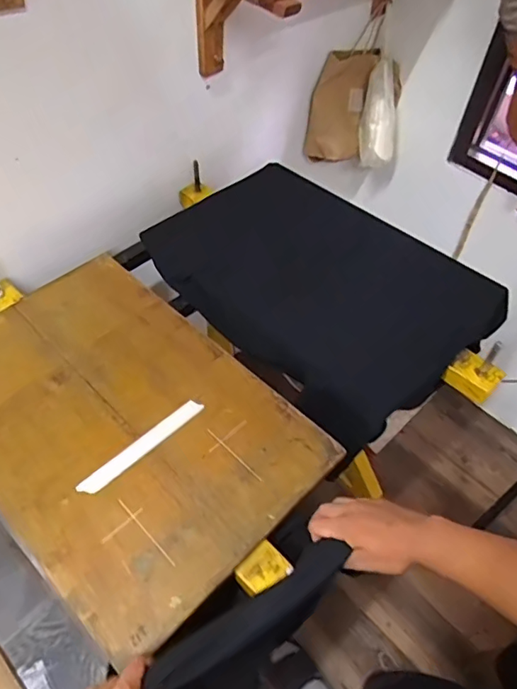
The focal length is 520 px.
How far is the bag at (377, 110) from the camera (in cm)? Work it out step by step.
Endpoints: (382, 53), (376, 167)
True size ≈ 30.6 cm
Apparent size = √((382 - 376)² + (167 - 53)²) = 114 px
Depth = focal length × true size / apparent size = 520 × 30.6 / 114 = 139.6 cm
